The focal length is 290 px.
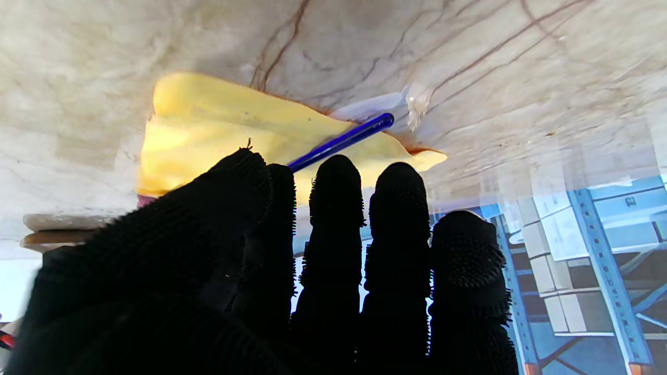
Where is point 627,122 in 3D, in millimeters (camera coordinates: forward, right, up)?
(153, 166, 41)

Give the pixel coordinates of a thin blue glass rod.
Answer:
(344, 140)

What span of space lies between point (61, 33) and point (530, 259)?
1.552 ft

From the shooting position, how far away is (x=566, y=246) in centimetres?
35.5

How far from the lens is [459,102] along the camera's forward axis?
120 mm

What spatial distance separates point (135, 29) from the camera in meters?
0.071

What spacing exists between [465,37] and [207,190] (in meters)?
0.085

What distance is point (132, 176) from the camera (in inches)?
6.85

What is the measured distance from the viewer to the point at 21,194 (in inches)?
7.47

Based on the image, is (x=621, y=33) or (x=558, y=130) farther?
(x=558, y=130)

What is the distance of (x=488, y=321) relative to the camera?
9.6 centimetres

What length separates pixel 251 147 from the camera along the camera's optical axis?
0.145 m

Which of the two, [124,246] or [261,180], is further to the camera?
[261,180]

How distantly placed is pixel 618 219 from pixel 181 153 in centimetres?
45.5

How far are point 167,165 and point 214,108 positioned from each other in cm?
6.9

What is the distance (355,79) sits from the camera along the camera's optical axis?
99 millimetres

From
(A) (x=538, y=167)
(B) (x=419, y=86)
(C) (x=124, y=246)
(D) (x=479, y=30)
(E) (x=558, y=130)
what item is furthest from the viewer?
(A) (x=538, y=167)

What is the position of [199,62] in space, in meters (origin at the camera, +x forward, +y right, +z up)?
(0.084, -0.037, 0.040)
